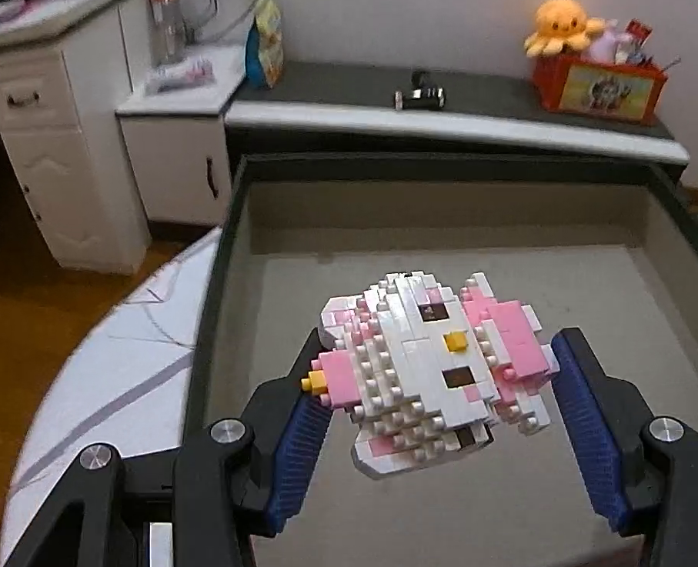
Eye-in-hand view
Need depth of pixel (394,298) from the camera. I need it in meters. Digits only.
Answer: 0.104
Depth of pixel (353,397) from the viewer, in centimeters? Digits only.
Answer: 9.6
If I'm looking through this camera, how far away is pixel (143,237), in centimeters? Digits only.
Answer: 129.0
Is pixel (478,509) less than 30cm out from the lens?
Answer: Yes
